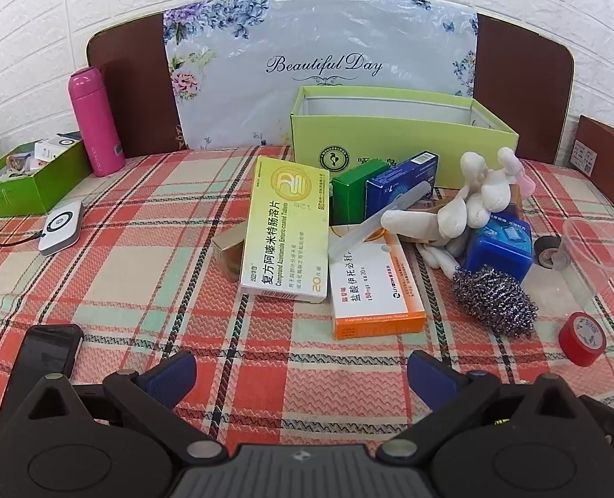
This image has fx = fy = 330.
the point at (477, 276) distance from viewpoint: 23 centimetres.
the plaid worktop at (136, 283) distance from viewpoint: 28 centimetres.
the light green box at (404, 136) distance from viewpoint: 35 centimetres.
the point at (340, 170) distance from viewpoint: 39 centimetres.
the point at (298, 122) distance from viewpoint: 35 centimetres.
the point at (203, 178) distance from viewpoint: 43 centimetres.
